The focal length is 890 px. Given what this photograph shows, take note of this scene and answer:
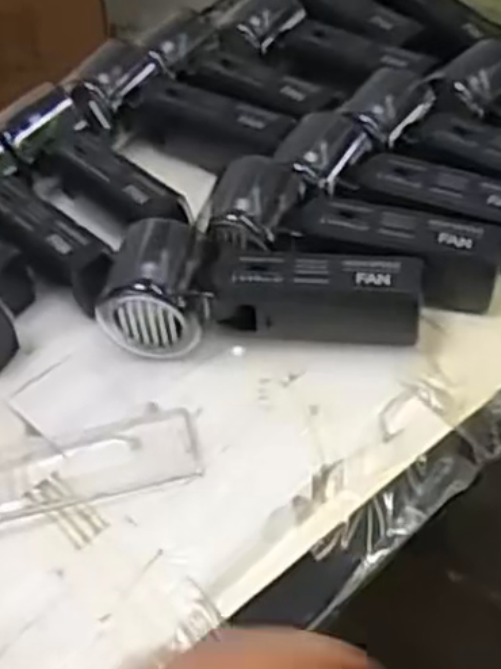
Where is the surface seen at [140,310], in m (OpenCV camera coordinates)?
(-0.056, -0.012, 0.454)

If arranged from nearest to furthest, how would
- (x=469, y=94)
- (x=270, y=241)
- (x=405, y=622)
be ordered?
(x=270, y=241) → (x=469, y=94) → (x=405, y=622)

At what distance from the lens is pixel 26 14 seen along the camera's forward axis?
4.832ft

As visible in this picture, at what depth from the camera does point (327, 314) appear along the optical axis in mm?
447

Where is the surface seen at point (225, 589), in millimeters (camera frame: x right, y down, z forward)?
(-11, 113, 389)

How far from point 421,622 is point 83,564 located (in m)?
0.891

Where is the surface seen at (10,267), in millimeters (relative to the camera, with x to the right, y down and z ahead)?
(-137, -38, 504)

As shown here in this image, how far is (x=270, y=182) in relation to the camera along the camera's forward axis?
50.7 cm

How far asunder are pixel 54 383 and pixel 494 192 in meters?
0.260

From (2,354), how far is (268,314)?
14.9 centimetres

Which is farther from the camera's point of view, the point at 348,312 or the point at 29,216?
the point at 29,216

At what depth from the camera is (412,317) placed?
1.456ft

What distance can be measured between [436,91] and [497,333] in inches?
6.76

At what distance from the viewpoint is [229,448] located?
433 mm

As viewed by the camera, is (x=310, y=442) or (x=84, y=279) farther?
(x=84, y=279)

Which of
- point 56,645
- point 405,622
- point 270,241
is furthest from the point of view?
point 405,622

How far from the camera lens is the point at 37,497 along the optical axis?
427 mm

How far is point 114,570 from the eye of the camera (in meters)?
0.396

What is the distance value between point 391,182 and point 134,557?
0.247m

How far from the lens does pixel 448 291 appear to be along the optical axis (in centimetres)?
46.5

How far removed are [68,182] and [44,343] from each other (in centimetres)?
12.6

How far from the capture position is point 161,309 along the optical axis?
0.452 m

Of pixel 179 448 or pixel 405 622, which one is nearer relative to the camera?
pixel 179 448
